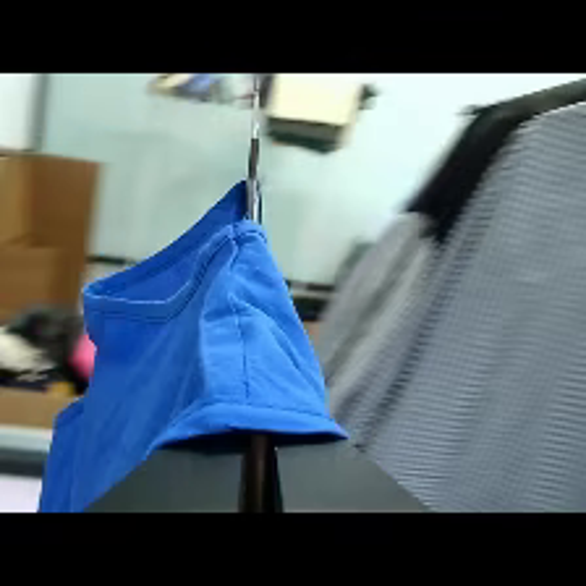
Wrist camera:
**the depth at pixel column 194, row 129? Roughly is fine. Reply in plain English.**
In camera coordinates, pixel column 194, row 129 has a depth of 356 centimeters.

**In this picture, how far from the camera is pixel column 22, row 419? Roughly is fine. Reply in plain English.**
Pixel column 22, row 419 sits 163 centimeters from the camera.

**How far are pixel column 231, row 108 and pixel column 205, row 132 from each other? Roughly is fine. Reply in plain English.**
A straight line from pixel column 231, row 108 to pixel column 205, row 132 would be 20 centimeters long.

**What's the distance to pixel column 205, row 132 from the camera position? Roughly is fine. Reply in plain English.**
The camera is separated from pixel column 205, row 132 by 356 centimeters.

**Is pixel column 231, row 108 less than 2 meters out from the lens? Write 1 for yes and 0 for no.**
0

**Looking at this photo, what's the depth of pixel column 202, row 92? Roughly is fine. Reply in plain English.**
The distance from the camera to pixel column 202, row 92 is 348 centimeters.

